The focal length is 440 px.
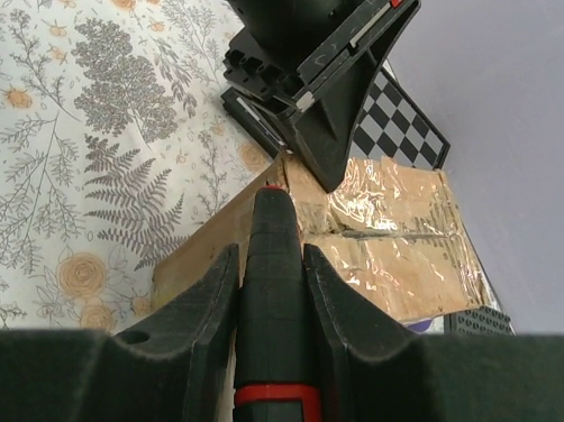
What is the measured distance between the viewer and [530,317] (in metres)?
0.715

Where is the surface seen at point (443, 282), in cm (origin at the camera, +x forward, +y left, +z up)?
(29.8, -10.8, -4.8)

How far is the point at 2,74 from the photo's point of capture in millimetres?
396

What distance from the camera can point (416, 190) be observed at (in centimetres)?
32.8

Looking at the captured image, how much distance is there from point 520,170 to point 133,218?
0.582 meters

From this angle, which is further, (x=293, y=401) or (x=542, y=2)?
(x=542, y=2)

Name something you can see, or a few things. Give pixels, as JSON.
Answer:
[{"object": "red band", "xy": [280, 392]}]

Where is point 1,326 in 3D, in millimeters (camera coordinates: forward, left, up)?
(334, 214, -88)

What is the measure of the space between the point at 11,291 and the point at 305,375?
0.334 m

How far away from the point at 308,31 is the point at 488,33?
0.596 metres

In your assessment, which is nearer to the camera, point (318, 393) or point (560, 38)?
point (318, 393)

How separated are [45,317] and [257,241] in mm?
292

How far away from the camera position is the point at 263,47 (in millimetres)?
228

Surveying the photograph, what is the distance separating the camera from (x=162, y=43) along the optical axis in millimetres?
512

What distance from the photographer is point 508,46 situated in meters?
0.664

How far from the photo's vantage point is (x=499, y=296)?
74.7cm

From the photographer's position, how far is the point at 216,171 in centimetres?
49.3

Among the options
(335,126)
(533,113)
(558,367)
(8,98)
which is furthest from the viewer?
(533,113)
